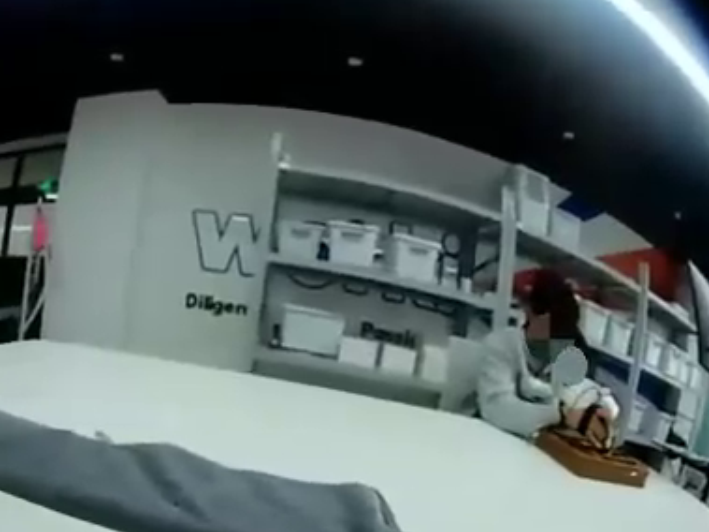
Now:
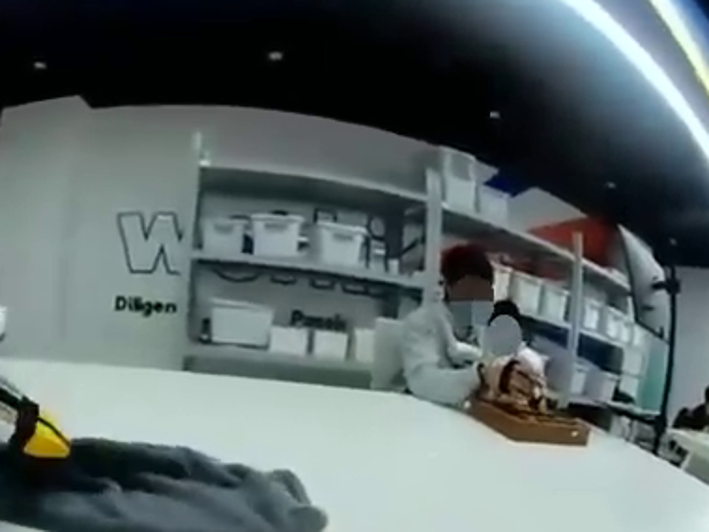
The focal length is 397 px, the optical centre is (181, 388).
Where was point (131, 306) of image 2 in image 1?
[202, 304]
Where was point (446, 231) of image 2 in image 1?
[519, 253]
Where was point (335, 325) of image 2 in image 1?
[405, 340]
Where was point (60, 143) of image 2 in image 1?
[137, 136]
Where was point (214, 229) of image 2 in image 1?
[290, 233]
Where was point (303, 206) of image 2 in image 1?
[380, 217]
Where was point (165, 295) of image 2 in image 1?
[237, 296]
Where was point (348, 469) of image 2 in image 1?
[425, 492]
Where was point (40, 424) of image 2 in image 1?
moved
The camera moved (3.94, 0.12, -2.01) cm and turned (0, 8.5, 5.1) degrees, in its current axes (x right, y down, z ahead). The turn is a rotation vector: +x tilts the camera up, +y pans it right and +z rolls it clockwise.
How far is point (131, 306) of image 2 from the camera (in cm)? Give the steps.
Same point in image 1: (202, 304)
Lens distortion: small
Corrected for the turn = (202, 304) rotated by (0, -8.5, -5.1) degrees = (135, 305)
Parallax in x = 135 − 131 = 4 px, too small to triangulate
Depth ≈ 284.7 cm
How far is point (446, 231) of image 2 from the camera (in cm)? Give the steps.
Same point in image 1: (519, 253)
Lens distortion: too large to triangulate
Depth ≈ 233.9 cm
